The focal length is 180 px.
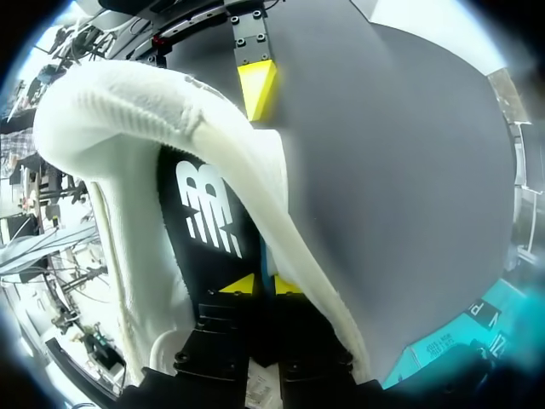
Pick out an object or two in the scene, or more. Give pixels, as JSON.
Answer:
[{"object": "white collar", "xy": [128, 111]}, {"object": "black insole", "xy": [204, 213]}]

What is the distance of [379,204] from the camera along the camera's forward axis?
0.113 metres

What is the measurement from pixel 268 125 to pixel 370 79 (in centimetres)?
9.4

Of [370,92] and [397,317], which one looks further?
[397,317]

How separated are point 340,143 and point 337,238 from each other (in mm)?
67

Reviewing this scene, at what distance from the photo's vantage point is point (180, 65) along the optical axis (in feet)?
0.384

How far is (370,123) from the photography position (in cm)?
10.5

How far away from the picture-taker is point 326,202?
0.119m

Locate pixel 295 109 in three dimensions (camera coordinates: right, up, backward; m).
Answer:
(0.020, 0.068, -0.113)

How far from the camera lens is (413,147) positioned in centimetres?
10.2

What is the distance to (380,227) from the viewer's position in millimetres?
115

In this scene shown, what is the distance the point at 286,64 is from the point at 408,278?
209 mm

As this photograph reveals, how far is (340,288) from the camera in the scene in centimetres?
12.6

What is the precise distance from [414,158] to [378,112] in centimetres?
4.6

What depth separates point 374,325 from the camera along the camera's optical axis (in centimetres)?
12.7

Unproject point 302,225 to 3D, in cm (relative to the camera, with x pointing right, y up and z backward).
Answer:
(2.5, -1.3, -12.3)
